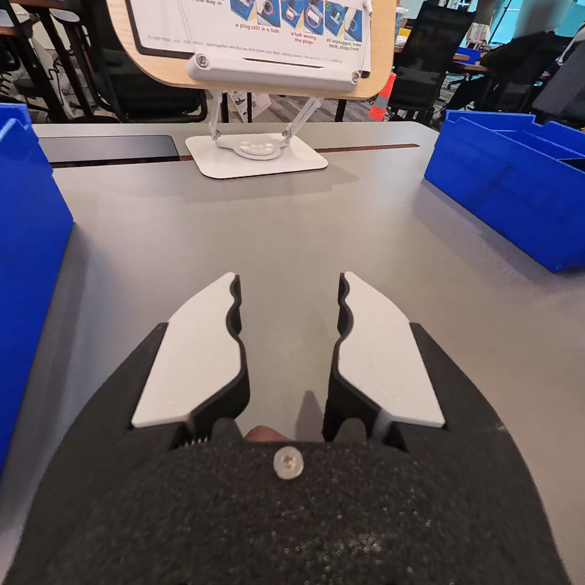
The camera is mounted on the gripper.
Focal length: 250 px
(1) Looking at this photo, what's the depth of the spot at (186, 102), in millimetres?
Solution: About 1400 mm from the camera.
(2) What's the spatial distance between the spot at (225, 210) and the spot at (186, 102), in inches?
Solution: They're about 60.9 in apart.
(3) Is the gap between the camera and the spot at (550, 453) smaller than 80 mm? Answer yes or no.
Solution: no
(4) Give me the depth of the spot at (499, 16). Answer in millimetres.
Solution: 3697 mm, roughly.
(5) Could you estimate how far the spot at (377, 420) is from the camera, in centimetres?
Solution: Depth: 6.4 cm.
